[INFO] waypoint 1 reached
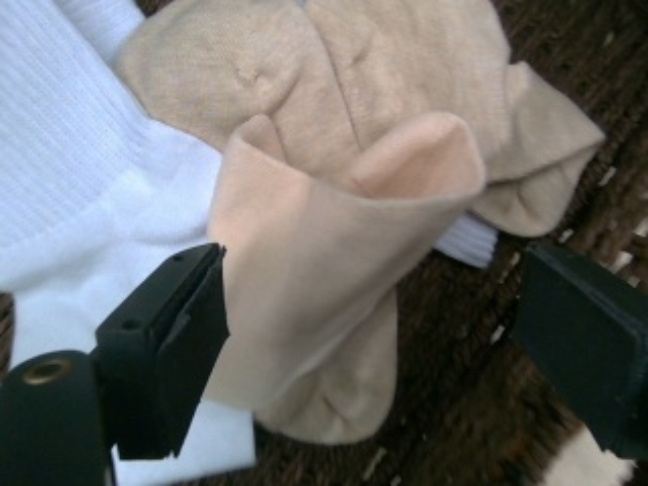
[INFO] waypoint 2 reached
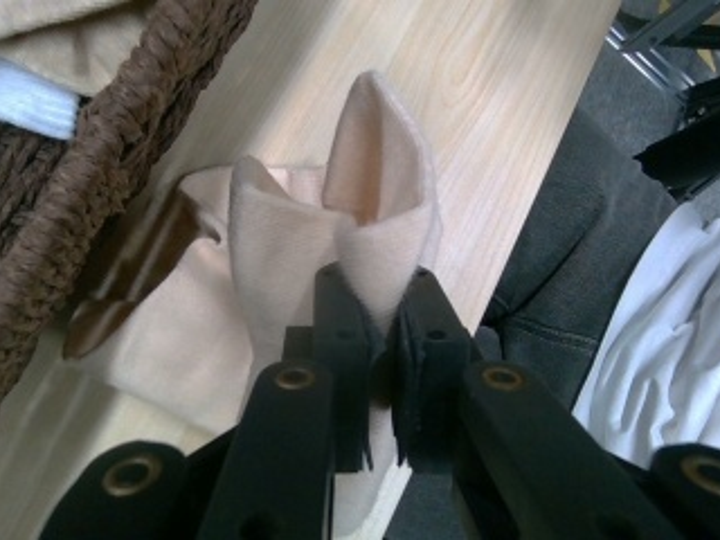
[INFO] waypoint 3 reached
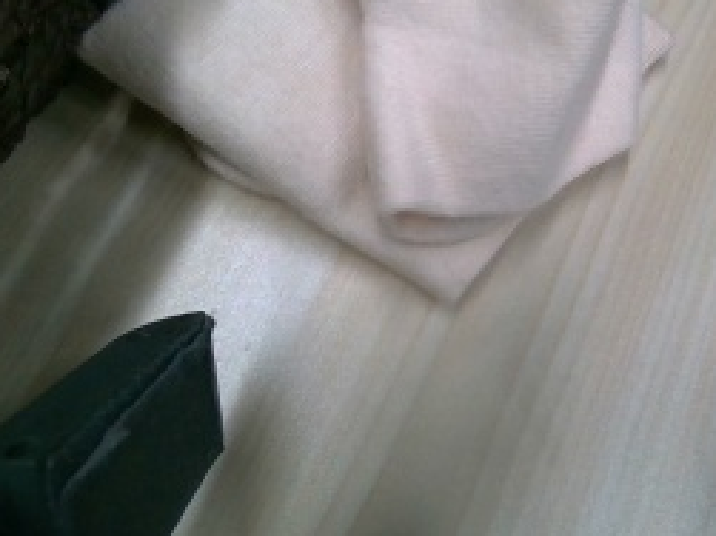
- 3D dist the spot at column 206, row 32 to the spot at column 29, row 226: 0.053 metres
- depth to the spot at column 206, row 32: 0.113 metres
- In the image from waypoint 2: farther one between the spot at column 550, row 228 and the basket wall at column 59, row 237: The spot at column 550, row 228
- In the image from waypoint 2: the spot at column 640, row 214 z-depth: 0.387 metres
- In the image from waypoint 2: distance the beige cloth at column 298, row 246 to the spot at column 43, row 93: 0.114 metres
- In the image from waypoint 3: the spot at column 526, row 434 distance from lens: 0.124 metres
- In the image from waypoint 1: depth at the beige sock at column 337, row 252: 0.115 metres
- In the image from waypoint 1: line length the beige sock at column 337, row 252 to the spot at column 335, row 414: 0.076 metres
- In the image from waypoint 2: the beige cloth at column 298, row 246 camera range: 0.119 metres
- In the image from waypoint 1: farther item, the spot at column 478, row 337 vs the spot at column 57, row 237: The spot at column 478, row 337
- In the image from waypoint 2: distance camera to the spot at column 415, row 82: 0.244 metres
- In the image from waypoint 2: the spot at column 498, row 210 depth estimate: 0.263 metres
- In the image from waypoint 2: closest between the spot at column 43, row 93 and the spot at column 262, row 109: The spot at column 43, row 93
